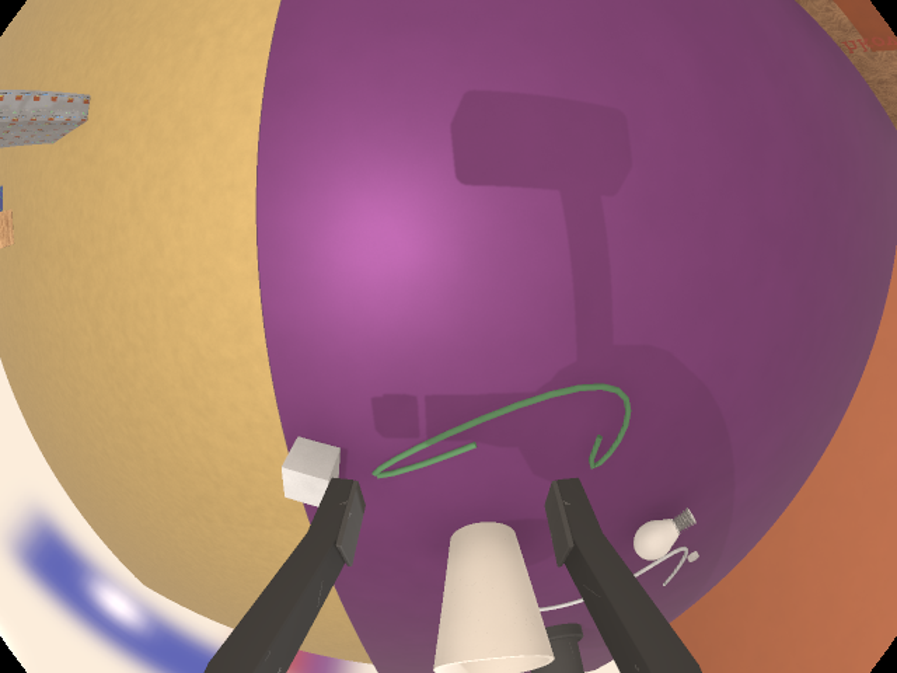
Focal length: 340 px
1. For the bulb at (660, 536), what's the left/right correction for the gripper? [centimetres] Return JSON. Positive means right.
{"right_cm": 16.1}
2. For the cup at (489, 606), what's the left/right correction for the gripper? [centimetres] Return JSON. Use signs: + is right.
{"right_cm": 2.0}
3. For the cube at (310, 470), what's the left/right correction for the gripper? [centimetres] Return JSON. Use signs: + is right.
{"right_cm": -7.5}
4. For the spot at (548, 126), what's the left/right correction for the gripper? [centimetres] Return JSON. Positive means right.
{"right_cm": 3.8}
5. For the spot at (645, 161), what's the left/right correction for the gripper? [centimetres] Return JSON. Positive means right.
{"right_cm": 8.5}
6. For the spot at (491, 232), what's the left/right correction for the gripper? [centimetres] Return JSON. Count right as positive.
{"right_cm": 1.4}
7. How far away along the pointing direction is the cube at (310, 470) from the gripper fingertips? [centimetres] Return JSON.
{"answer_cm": 3.2}
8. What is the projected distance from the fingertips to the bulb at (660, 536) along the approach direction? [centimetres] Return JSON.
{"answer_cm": 3.0}
